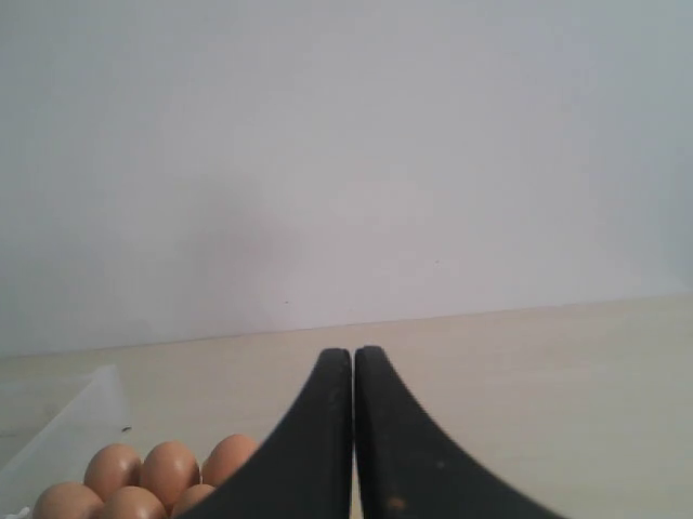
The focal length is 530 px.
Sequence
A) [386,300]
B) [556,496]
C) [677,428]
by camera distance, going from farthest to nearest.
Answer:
1. [386,300]
2. [677,428]
3. [556,496]

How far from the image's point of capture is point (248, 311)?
710 millimetres

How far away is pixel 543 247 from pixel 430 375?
22.9cm

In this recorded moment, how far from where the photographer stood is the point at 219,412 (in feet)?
1.815

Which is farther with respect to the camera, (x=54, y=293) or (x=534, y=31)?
(x=54, y=293)

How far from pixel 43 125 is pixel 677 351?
2.462ft

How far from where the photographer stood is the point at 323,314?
0.709 m

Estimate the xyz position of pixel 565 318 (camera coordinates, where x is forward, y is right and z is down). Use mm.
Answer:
(670, 276, 100)

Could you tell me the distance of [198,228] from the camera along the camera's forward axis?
67.0 centimetres

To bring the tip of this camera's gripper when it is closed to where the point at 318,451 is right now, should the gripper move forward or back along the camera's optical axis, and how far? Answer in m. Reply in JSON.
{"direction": "back", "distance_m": 0.043}

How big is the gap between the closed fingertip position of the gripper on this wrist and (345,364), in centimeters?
1.7

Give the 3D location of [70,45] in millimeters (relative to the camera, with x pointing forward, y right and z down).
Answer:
(600, -305, -214)

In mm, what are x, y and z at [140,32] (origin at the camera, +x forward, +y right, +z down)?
(593, -225, -227)

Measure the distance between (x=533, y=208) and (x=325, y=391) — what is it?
61.0 cm

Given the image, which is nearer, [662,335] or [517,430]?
[517,430]

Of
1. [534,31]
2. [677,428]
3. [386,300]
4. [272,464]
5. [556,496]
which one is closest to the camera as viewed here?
[272,464]

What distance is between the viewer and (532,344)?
2.017 feet

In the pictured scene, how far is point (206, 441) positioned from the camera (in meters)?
0.510

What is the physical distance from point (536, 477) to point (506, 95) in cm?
39.9

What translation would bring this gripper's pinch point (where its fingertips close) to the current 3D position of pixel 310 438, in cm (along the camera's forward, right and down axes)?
(-4.0, -0.7, -0.4)

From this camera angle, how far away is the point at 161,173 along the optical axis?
2.123 ft

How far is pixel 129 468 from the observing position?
0.391m

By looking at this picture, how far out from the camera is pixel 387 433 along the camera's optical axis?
0.081 metres

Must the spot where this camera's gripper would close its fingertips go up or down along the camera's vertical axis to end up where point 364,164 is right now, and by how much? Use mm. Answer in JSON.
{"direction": "up", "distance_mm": 122}

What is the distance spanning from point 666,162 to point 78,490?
0.671 meters

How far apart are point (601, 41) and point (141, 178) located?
21.63 inches

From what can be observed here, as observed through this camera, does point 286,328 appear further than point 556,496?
Yes
